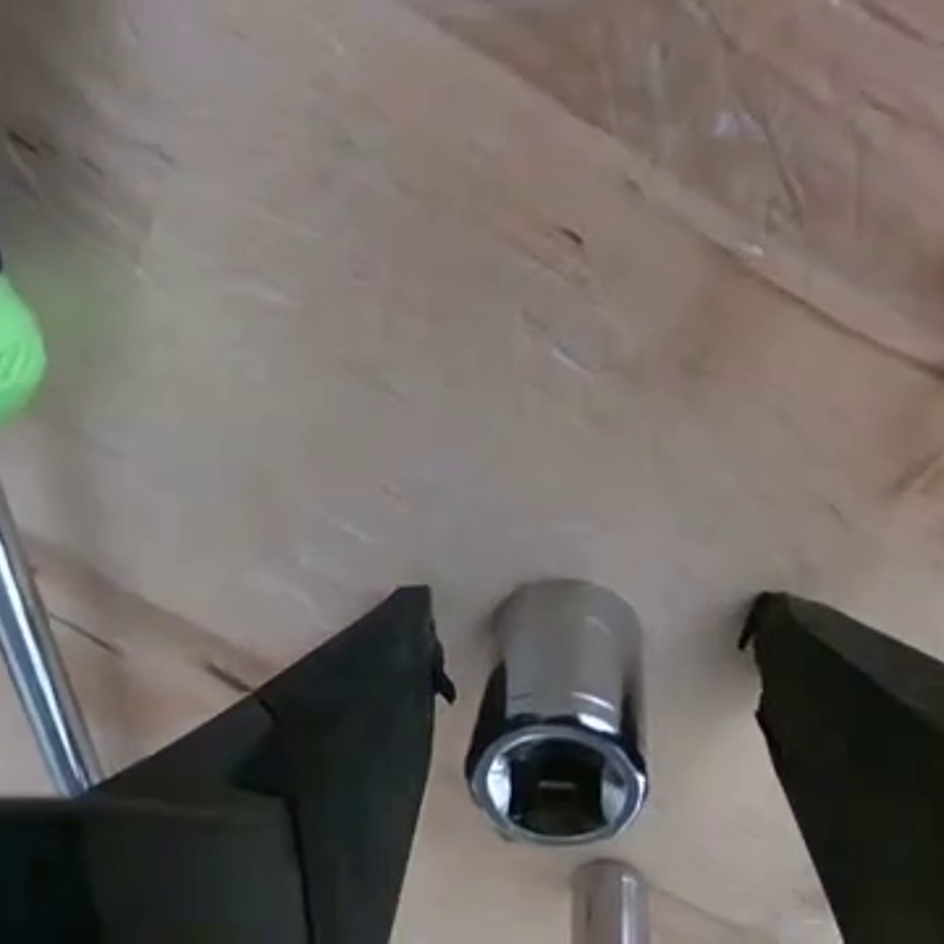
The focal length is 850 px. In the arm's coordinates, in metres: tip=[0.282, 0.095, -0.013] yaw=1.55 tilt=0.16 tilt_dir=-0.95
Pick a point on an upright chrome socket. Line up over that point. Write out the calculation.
Upright chrome socket: at (557, 714)
Where the gripper would land: (609, 618)
Error right in the image: about -0.004 m
Error up in the image: about 0.000 m
Image right, in the arm's axes = (cos(yaw), sin(yaw)) = (cos(1.55), sin(1.55)) = (0.021, 1.000)
Image up, in the arm's axes = (-sin(yaw), cos(yaw)) = (-1.000, 0.021)
Move = error right * image right + error up * image up = -0.004 * (0.021, 1.000) + 0.000 * (-1.000, 0.021) = (0.000, -0.004) m
Target = tip + move = (0.282, 0.095) + (0.000, -0.004) = (0.282, 0.091) m
Distance to move = sqrt(0.000^2 + (-0.004)^2) = 0.004 m
Lined up already (within 0.02 m)? 0.004 < 0.02, so yes
